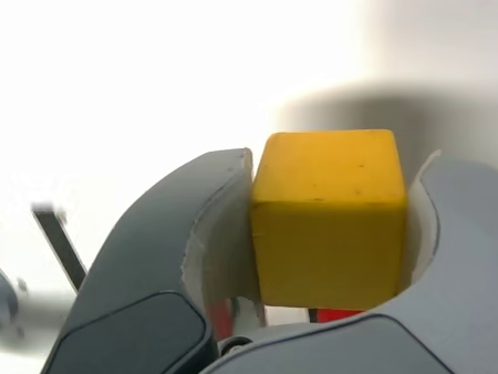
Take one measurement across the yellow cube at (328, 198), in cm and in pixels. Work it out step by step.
Real span: about 5.3 cm
Endpoints: (328, 131), (328, 309)
Span in the image = 309 - 131 = 178 px
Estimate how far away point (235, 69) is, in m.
0.230
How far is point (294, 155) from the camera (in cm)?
12.7
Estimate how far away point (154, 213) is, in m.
0.093
